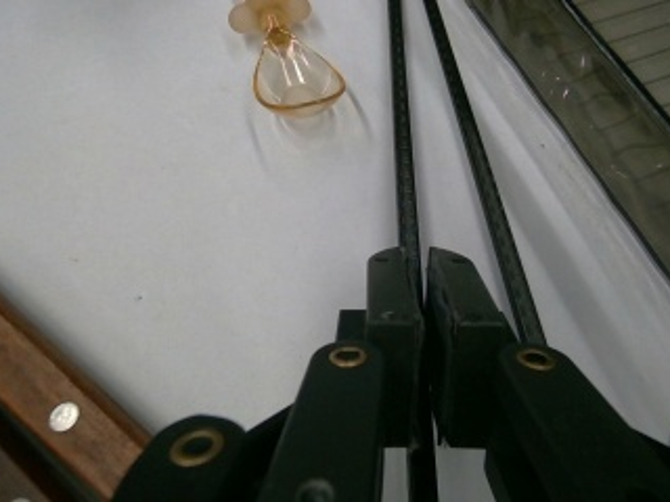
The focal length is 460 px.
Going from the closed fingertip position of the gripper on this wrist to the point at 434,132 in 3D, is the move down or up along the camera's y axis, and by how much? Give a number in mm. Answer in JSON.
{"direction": "up", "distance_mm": 44}

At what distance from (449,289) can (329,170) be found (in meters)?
0.07

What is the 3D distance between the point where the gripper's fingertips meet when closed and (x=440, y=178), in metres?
0.04

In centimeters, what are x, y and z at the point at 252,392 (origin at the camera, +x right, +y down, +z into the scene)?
(-2.0, 3.4, 11.2)

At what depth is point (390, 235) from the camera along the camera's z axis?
0.13m

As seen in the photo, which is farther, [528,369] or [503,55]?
[503,55]

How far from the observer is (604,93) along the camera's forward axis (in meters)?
0.12

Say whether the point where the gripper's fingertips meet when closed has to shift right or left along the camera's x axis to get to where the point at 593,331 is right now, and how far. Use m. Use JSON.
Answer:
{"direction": "right", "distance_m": 0.050}

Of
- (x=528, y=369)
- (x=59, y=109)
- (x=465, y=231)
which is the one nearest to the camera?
(x=528, y=369)

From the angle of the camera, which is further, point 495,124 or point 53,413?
point 495,124

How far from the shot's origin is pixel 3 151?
0.14 meters

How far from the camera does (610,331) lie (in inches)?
4.45

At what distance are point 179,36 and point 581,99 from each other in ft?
0.44

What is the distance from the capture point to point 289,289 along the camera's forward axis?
0.12m

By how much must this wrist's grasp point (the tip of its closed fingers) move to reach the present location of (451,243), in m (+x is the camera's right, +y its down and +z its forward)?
(0.014, -0.009, 0.011)

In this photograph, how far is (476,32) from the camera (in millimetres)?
158

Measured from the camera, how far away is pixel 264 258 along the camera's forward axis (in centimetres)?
12.6

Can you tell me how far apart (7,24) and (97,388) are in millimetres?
140

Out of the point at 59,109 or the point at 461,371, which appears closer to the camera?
the point at 461,371

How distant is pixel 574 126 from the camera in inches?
5.15

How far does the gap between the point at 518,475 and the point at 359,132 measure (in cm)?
10.8

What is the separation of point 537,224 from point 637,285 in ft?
0.10

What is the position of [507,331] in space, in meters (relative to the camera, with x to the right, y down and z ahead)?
(0.027, 0.013, 0.070)

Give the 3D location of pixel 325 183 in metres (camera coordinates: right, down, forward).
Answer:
(-0.003, -0.020, 0.135)

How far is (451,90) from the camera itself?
147mm

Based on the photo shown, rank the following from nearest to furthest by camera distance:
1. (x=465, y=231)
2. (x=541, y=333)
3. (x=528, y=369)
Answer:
(x=528, y=369) < (x=541, y=333) < (x=465, y=231)

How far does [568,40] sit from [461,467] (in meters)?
0.11
